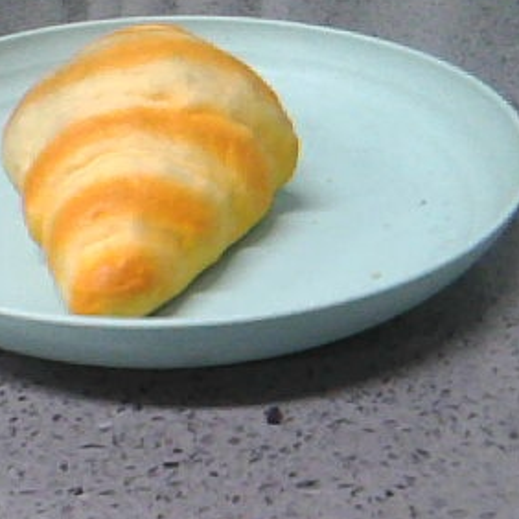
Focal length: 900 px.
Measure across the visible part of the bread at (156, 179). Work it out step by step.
True size ≈ 7.1 cm
Endpoints: (67, 62), (218, 262)
Size in the image = √((218 - 67)² + (262 - 62)²) = 251 px
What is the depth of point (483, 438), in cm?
19.6
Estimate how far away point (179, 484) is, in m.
0.188
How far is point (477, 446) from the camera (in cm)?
19.4
